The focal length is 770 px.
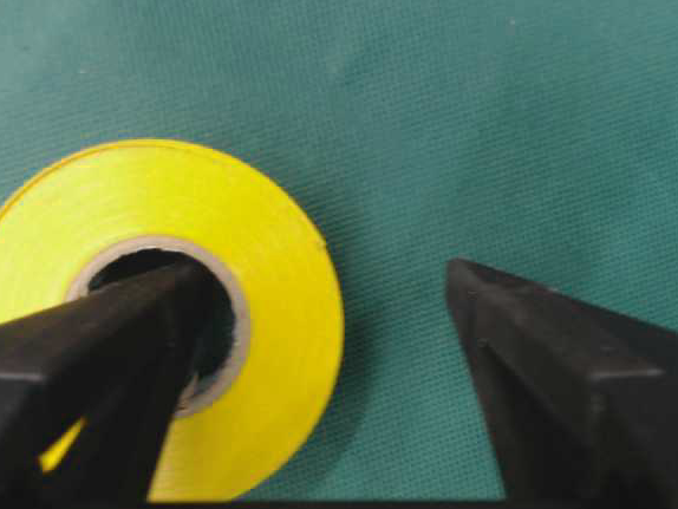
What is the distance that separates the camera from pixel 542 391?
0.344ft

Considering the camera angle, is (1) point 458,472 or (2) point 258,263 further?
(1) point 458,472

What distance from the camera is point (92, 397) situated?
0.335 ft

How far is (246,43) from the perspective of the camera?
165 mm

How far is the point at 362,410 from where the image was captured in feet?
0.558

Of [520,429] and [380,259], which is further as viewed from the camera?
[380,259]

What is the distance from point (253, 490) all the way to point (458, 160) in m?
0.086

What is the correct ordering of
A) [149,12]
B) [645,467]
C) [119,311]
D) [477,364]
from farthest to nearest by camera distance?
[149,12] → [477,364] → [119,311] → [645,467]

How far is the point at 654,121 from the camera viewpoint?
18.0 centimetres

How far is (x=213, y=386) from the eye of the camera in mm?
144

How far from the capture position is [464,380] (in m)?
0.173

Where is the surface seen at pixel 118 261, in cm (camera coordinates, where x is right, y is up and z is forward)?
(-4.1, -0.1, 14.2)

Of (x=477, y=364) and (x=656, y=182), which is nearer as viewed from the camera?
(x=477, y=364)

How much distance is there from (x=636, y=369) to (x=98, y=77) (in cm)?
12.2

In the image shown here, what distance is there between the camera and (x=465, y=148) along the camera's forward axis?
173mm

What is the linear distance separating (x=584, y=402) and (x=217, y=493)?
0.259 ft

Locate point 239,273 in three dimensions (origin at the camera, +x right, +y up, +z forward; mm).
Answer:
(-19, -4, 144)

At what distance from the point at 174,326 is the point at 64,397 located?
46 millimetres

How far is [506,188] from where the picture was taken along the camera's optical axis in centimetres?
17.5

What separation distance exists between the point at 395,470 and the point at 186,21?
4.26 inches

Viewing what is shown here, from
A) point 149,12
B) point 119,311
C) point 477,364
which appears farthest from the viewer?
point 149,12

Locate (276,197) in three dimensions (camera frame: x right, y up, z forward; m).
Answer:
(-0.012, 0.011, 0.146)

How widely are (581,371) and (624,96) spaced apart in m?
0.107
